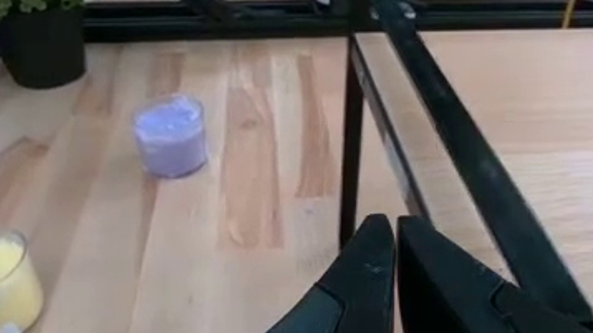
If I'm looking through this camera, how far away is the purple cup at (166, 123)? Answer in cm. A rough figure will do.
39 cm.

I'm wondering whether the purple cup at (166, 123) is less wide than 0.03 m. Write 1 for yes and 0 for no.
0

